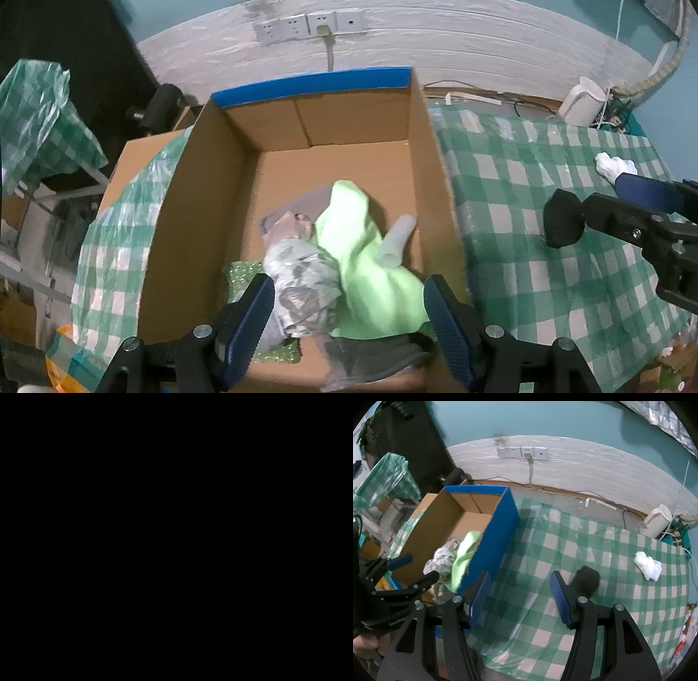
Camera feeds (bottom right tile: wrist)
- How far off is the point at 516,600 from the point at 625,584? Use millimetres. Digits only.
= 258
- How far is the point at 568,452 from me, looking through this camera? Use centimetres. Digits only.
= 58.5
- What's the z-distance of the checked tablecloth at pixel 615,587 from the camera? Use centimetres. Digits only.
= 23.5
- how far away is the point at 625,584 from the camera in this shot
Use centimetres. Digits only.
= 23.2
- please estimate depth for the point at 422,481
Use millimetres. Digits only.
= 747
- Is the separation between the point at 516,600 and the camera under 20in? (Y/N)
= Y.
